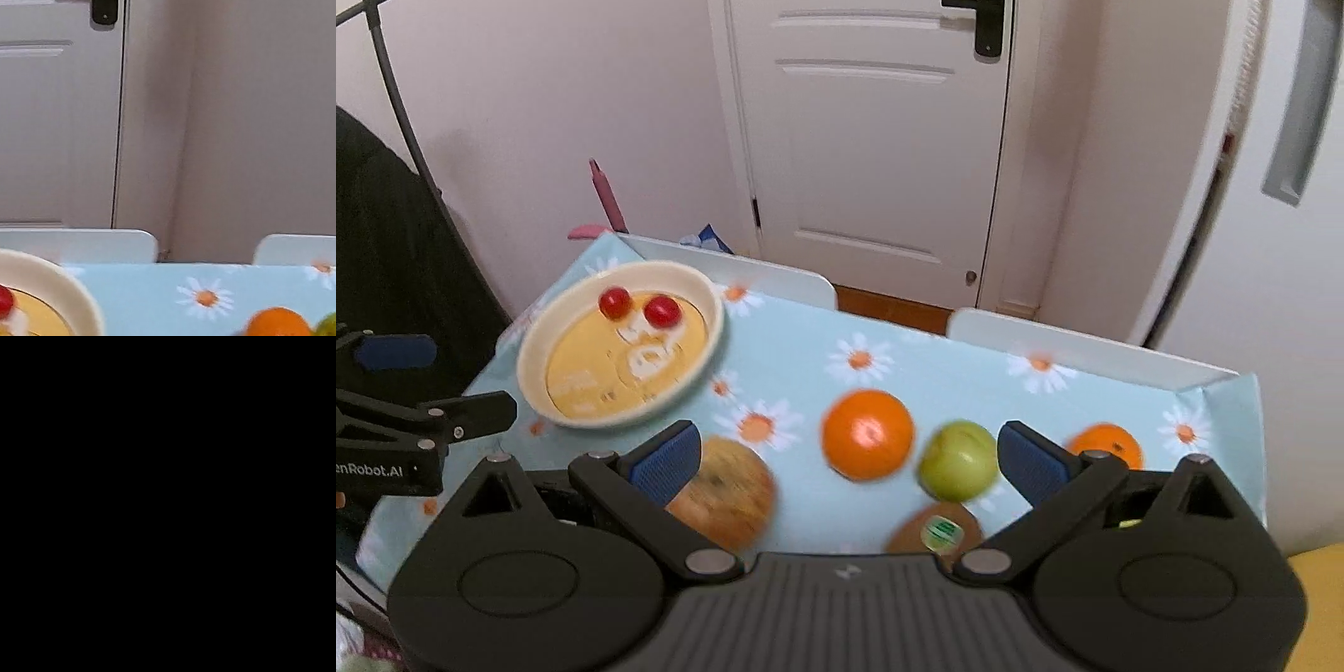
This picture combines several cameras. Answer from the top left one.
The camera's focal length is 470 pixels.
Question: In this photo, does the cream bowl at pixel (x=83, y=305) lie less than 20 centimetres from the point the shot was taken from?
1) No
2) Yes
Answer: 1

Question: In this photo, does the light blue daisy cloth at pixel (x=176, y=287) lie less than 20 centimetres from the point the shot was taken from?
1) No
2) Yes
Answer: 1

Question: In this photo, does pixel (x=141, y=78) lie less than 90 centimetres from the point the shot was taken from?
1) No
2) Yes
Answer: 1

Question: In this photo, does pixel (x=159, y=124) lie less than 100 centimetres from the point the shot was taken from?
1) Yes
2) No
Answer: 2

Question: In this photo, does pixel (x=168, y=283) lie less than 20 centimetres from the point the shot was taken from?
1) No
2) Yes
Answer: 1

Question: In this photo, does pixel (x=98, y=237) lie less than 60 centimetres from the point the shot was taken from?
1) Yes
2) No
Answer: 1

